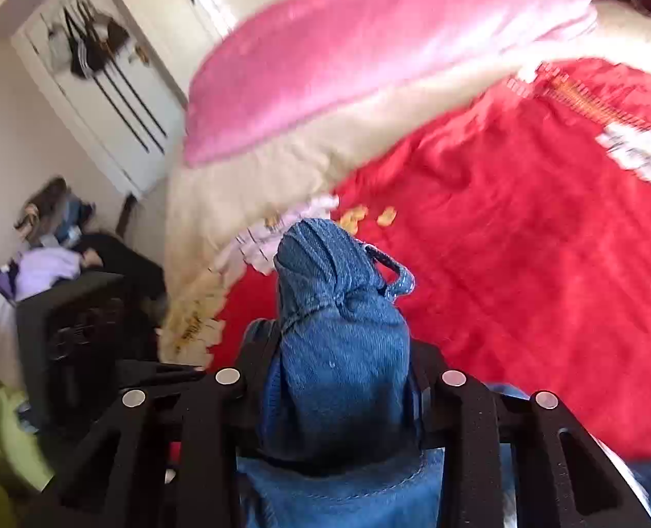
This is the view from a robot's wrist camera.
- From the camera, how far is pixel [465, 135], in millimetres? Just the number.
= 291
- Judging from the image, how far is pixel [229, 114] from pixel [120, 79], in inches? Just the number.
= 89.6
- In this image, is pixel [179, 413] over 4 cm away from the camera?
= Yes.
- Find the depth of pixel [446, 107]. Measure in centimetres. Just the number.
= 37.7
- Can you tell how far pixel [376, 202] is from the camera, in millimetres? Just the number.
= 293
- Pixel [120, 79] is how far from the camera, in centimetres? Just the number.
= 181.1
